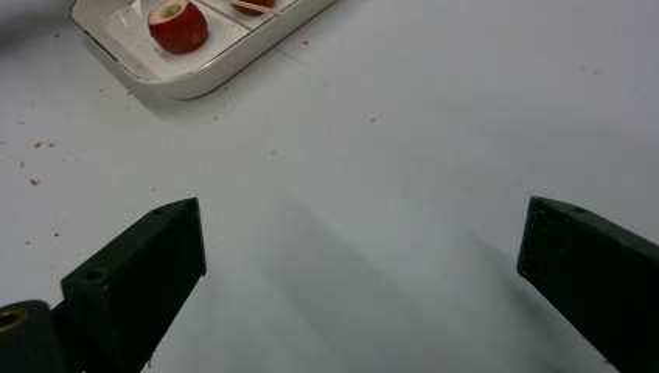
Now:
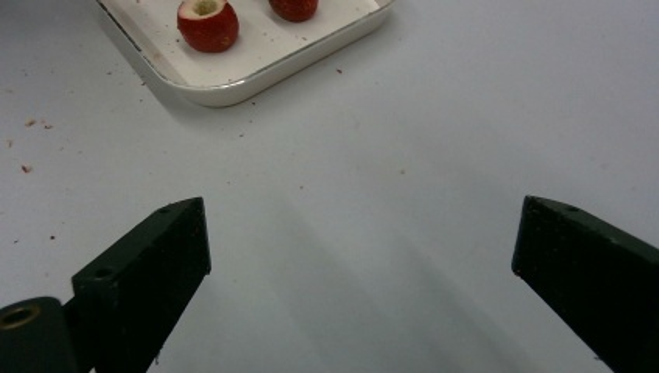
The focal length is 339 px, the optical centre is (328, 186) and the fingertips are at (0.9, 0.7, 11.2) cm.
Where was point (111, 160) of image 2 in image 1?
[103, 162]
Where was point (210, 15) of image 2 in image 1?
[174, 15]
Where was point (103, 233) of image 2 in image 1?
[98, 224]
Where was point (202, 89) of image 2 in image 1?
[172, 79]
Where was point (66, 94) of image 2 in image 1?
[65, 115]
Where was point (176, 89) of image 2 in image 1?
[152, 87]
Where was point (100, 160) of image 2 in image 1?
[94, 164]
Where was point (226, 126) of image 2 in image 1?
[202, 113]
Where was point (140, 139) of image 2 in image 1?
[128, 139]
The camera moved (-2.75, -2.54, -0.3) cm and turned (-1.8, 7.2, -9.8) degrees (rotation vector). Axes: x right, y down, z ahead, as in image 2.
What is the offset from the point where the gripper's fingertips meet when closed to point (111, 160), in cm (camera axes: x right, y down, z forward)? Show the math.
Match in image 1: (103, 162)
Lens distortion: small
Corrected for the turn = (103, 162) rotated by (1.8, -7.2, 9.8) degrees = (44, 103)
Shift in x = 44 - 111 = -67 px
Pixels from centre = 44 - 328 = -284 px
Depth = (focal length * move right - pixels from centre * move ahead) / shift = (339 * (-2.75) - (-284) * (-0.3)) / (-67) = (-932.25 - 85.2) / (-67) = -1017.45 / (-67) = 15.2 cm
Right of the camera ~ -9.9 cm
Down from the camera ~ -1.1 cm
From the fingertips = (right, down, depth) - fingertips = (-9.9, -1.1, 15.2) - (0.9, 0.7, 11.2) = (-10.8, -1.8, 4.0) cm
Is that point where the fingertips would close? no
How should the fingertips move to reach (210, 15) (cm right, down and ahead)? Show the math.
Match in image 1: (174, 15)
Lens distortion: small
Corrected for the turn = (174, 15) rotated by (1.8, -7.2, 9.8) degrees = (152, -40)
Shift in x = 152 - 210 = -58 px
Pixels from centre = 152 - 328 = -176 px
Depth = (focal length * move right - pixels from centre * move ahead) / shift = (339 * (-2.75) - (-176) * (-0.3)) / (-58) = (-932.25 - 52.8) / (-58) = -985.05 / (-58) = 17.0 cm
Right of the camera = (x - centre x) * depth / focal length = (210 - 328) * 17.0 / 339 = -5.9 cm
Down from the camera = (y - centre y) * depth / focal length = (15 - 186) * 17.0 / 339 = -8.6 cm
From the fingertips = (right, down, depth) - fingertips = (-5.9, -8.6, 17.0) - (0.9, 0.7, 11.2) = (-6.8, -9.3, 5.8) cm
Is that point where the fingertips would close? no
